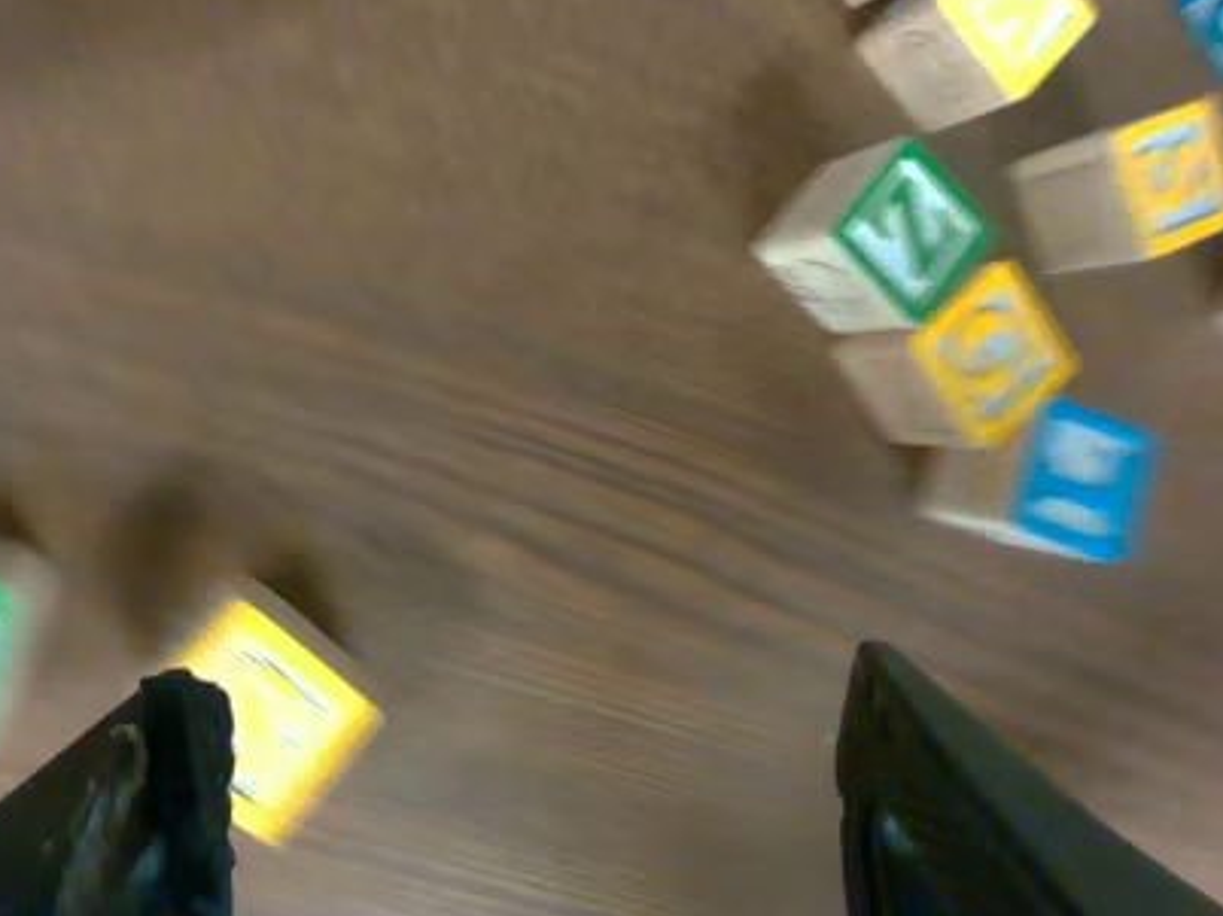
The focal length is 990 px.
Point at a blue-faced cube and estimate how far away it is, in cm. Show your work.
Position in the image: (1051, 494)
Edges: (1021, 547), (1058, 399)
Size in pixels = √((1058 − 1021)² + (547 − 399)²) = 153 px
Real size ≈ 3.4 cm
Distance from the camera = focal length × real size ÷ size in pixels = 990 × 3.4 ÷ 153 = 22.0 cm
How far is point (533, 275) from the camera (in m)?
0.221
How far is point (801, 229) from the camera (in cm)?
22.0
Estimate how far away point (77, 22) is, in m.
0.200
